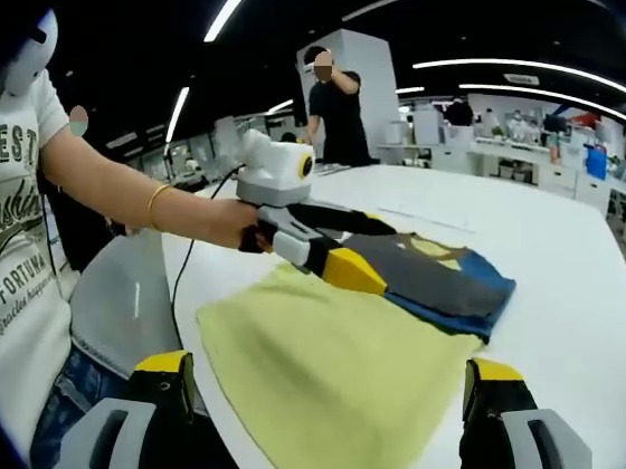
Are the camera and point (375, 341) separated by more than 400 millimeters? Write 1 for yes and 0 for no.
0

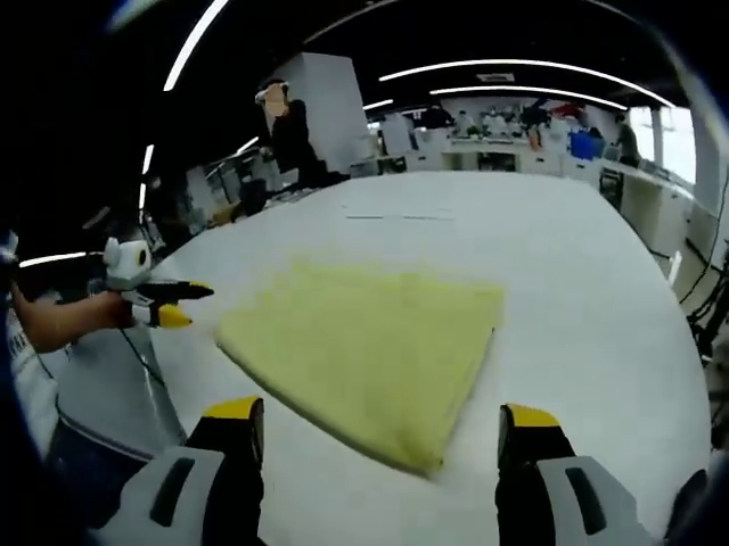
Are the camera and point (484, 300) separated by more than 400 millimeters? Write 1 for yes and 0 for no.
0

